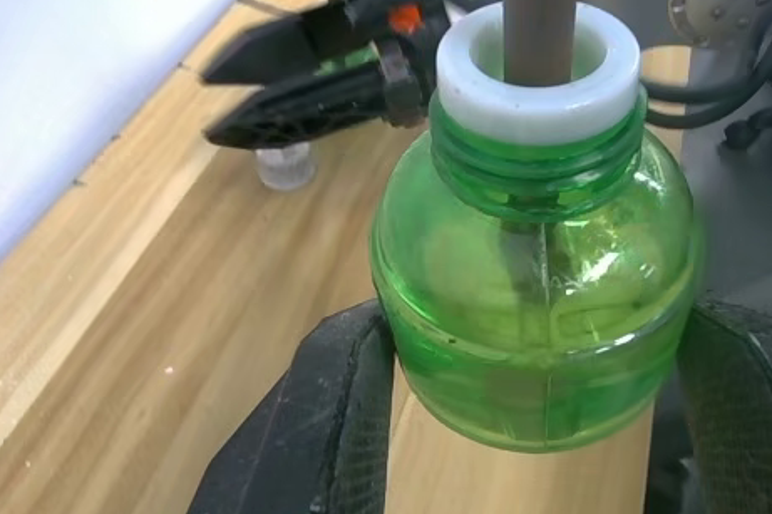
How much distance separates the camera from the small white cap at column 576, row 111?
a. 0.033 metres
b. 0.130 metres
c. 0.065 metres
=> c.
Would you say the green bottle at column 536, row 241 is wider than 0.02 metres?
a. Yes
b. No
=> a.
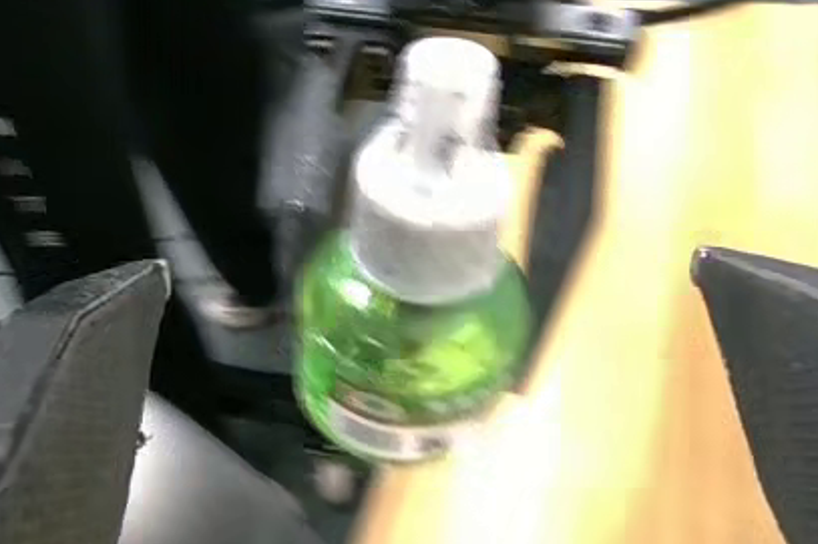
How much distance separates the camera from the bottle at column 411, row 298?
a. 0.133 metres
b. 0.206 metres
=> a.
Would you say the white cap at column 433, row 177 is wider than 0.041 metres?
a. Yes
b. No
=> b.
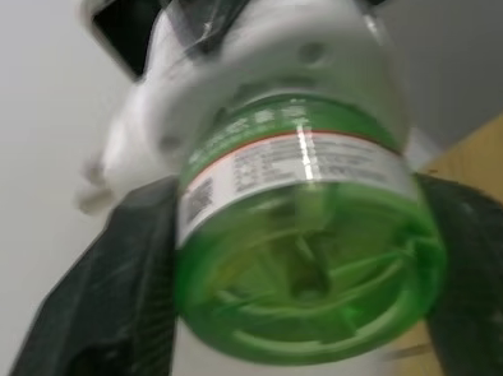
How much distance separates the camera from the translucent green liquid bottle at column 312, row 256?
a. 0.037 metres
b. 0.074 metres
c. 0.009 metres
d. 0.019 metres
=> b.
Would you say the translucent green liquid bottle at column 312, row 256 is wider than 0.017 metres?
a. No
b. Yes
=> b.
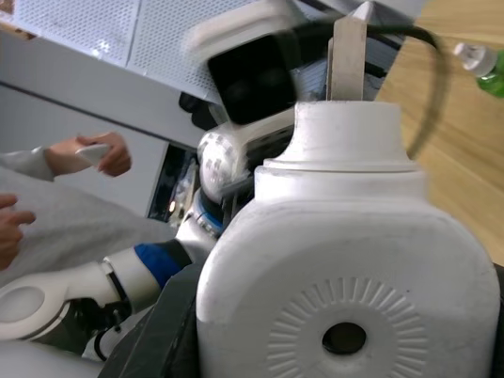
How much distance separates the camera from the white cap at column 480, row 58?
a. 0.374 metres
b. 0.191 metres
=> a.
